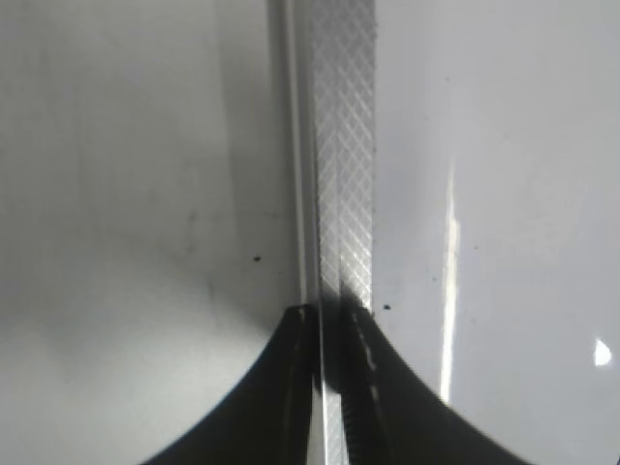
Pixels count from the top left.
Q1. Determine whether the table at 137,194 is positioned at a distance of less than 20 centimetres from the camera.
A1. yes

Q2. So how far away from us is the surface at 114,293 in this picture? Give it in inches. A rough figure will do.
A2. 4 inches

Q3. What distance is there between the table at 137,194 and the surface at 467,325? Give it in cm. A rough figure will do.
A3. 10 centimetres

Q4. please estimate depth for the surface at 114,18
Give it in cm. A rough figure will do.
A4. 9 centimetres

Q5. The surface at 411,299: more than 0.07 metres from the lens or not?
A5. yes

